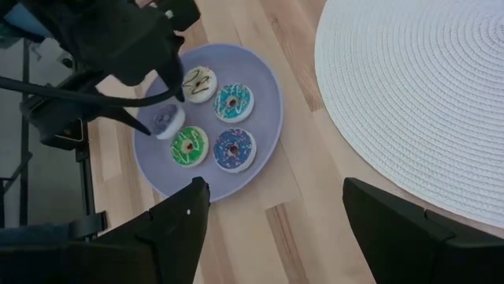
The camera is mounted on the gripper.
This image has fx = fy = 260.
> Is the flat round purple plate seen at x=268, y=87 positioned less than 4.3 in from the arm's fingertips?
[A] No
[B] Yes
[A] No
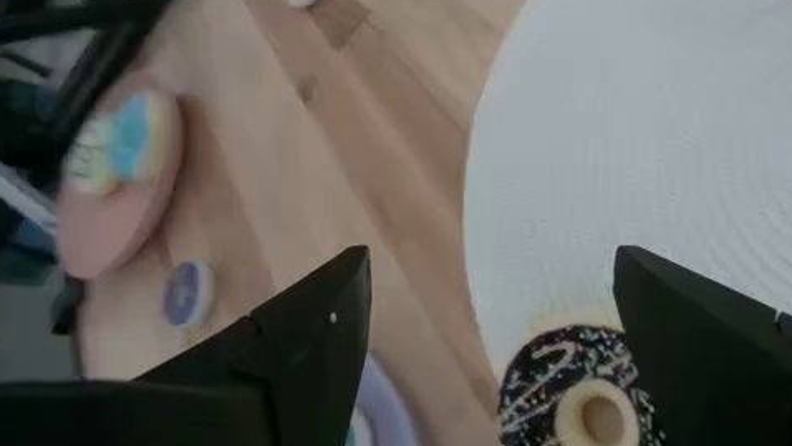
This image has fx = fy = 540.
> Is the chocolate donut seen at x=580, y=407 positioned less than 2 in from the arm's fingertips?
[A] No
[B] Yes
[A] No
